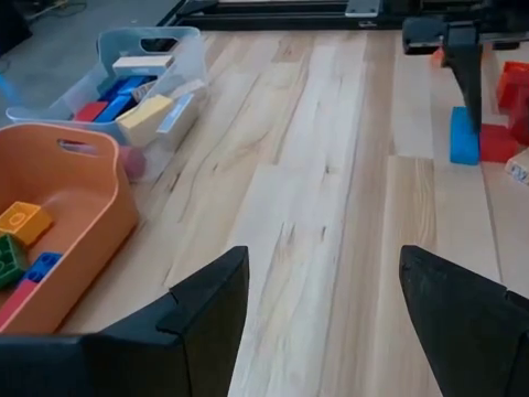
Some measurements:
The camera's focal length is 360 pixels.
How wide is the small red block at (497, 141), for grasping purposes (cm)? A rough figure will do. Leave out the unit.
3
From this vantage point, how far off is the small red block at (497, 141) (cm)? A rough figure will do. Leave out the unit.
34
